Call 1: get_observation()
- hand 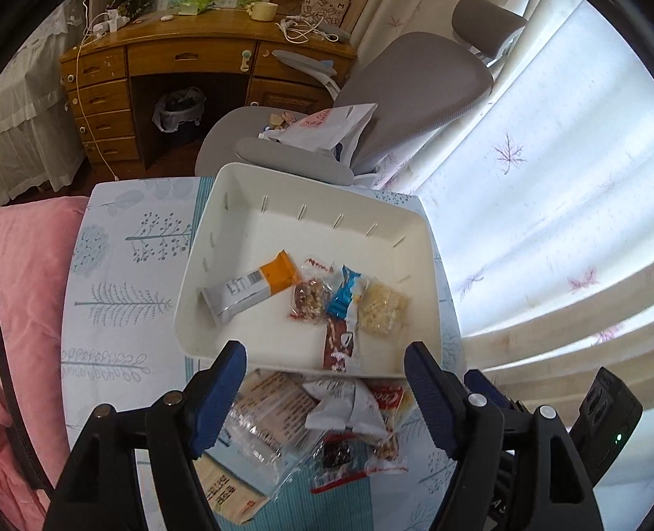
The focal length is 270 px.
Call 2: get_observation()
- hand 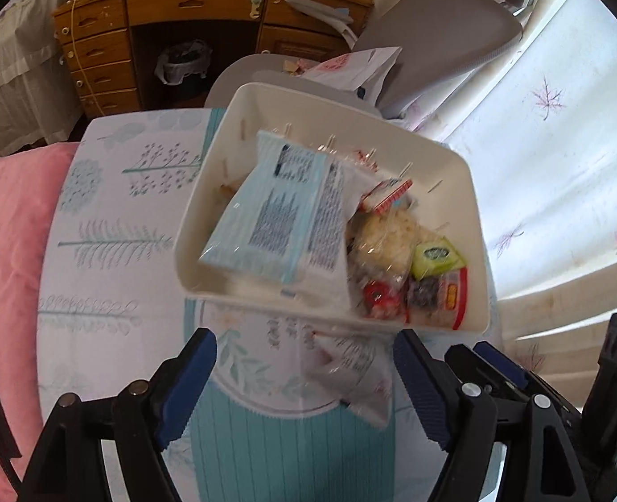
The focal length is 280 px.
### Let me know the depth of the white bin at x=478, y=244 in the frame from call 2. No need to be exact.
29 centimeters

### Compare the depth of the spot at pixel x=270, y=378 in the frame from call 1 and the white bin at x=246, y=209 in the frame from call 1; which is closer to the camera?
the spot at pixel x=270, y=378 in the frame from call 1

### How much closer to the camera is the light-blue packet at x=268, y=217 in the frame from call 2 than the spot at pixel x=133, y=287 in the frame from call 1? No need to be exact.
7 centimeters

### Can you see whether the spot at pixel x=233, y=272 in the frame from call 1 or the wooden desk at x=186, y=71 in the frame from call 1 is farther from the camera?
the wooden desk at x=186, y=71 in the frame from call 1

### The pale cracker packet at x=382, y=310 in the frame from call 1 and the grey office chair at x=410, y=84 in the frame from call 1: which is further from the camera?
the grey office chair

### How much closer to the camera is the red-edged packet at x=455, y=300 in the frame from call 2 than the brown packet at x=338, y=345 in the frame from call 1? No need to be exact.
6 centimeters

